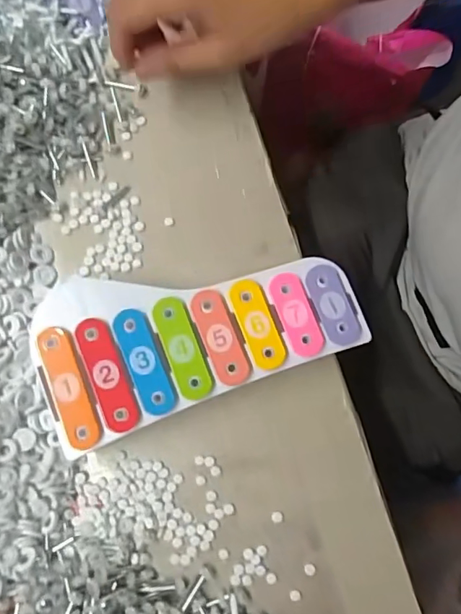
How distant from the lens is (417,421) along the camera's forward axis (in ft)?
1.445

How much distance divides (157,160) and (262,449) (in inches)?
9.63

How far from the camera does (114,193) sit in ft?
1.301

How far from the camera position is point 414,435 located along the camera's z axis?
44.5 cm

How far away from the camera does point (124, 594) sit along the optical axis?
0.336 meters

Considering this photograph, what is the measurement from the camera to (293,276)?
0.352m

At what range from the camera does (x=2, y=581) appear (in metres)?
0.339

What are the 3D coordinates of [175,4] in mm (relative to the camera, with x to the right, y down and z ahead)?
(-35, -193, 315)

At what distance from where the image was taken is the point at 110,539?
0.356 meters

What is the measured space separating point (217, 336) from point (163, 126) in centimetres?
18.8

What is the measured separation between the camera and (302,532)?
1.186 feet

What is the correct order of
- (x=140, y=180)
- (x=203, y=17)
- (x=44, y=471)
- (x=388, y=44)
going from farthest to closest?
(x=388, y=44) > (x=140, y=180) > (x=44, y=471) > (x=203, y=17)

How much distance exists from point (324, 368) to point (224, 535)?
0.474ft

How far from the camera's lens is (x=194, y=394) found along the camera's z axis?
1.117 feet

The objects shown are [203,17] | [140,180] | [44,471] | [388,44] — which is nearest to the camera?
[203,17]

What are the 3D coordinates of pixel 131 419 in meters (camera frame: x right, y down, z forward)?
(-0.067, 0.077, 0.337)

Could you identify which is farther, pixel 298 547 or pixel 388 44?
pixel 388 44

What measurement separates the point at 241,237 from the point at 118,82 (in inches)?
6.49

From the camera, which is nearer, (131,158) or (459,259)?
(459,259)

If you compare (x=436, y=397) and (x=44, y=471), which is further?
(x=436, y=397)

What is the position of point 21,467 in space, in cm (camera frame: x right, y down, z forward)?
(-14.9, 11.4, 35.0)

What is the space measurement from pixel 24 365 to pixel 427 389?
338mm

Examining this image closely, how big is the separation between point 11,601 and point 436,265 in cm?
39.3
